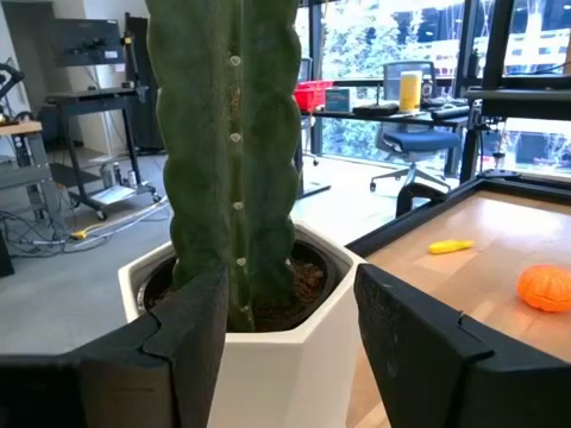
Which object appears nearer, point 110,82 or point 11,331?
point 11,331

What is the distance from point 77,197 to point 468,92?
9.332 ft

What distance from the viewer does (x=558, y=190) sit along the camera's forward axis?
678 millimetres

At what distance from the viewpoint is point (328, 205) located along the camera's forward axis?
2966mm

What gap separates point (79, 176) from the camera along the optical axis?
9.921ft

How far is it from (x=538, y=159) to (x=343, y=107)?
163.4 centimetres

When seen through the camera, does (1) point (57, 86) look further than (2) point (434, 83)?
Yes

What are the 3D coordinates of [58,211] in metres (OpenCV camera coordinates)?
(-1.626, -0.021, 2.643)

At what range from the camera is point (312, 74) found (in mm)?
3919

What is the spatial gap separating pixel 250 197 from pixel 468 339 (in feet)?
0.431

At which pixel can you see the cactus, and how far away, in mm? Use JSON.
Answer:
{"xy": [231, 155], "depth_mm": 173}

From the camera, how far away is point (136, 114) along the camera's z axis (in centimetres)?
326.5

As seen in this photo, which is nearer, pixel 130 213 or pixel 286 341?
pixel 286 341

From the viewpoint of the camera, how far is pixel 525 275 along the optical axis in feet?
1.370

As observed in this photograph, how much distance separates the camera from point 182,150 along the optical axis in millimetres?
178

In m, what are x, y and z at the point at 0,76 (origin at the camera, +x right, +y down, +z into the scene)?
(-1.473, -0.711, 1.881)

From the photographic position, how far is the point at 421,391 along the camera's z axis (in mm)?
75

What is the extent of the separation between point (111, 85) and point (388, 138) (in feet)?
7.162
